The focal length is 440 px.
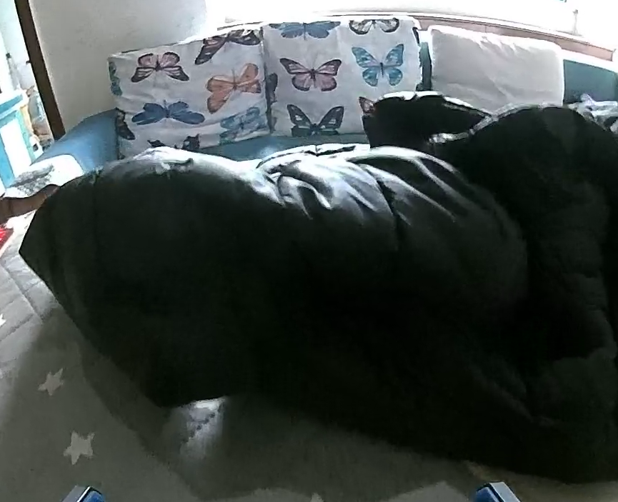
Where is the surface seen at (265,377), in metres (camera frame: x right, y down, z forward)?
(-0.022, 0.062, 0.213)

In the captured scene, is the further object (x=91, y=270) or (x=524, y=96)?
(x=524, y=96)

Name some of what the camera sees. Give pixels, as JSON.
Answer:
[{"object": "large black puffy quilted coat", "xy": [430, 292]}]

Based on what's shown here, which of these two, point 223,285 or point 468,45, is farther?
point 468,45

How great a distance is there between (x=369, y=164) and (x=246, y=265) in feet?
0.278

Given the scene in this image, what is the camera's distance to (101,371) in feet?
0.958

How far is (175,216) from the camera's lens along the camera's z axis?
0.579 ft

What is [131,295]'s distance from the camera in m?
0.186

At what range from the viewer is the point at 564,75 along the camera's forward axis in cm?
148.1

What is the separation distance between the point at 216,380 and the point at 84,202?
11.0 cm

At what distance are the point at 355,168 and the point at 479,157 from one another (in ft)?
0.217

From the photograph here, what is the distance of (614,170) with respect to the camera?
0.638 ft

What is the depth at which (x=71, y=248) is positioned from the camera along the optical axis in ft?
0.643

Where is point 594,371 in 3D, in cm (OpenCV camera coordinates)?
(15.4, 5.4, 19.5)

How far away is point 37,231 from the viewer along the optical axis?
22.4 centimetres

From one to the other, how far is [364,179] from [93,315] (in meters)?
0.144

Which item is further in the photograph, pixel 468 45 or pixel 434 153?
pixel 468 45

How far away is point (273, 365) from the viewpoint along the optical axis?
0.208 meters
